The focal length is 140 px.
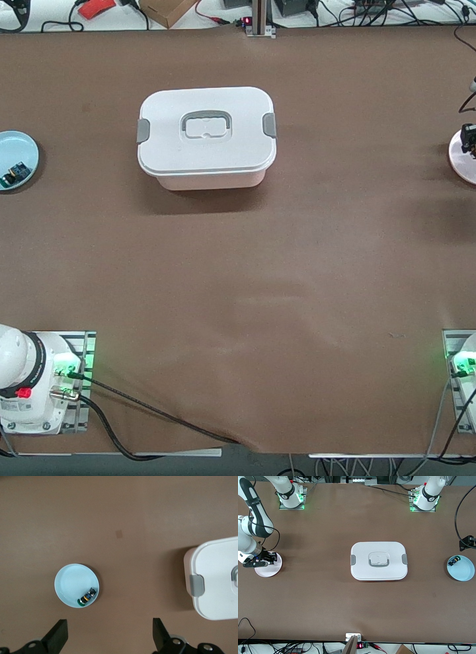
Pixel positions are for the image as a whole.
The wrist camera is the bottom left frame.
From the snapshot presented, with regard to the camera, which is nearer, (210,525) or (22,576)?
(210,525)

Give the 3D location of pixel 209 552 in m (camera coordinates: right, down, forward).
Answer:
(0.246, -0.040, 0.396)

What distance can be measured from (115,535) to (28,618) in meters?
0.53

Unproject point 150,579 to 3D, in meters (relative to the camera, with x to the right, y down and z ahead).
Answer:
(0.120, 0.050, 0.574)

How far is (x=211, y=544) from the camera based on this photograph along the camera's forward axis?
1.287ft

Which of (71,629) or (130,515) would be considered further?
(71,629)

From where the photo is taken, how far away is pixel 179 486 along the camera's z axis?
0.51 meters

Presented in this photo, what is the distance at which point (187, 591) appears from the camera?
0.57 m

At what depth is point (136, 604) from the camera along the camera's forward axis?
59.4cm

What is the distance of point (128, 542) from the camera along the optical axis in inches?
21.95

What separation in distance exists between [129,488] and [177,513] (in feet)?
0.66

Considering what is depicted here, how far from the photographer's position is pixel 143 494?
526 mm

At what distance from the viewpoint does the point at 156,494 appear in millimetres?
523

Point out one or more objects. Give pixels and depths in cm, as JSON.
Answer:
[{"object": "blue plate", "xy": [71, 583], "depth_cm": 59.7}]

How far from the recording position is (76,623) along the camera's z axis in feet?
2.06

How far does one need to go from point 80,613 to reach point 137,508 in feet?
1.60

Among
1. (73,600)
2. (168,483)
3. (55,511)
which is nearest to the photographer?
(168,483)

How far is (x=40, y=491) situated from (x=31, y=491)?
0.04 meters
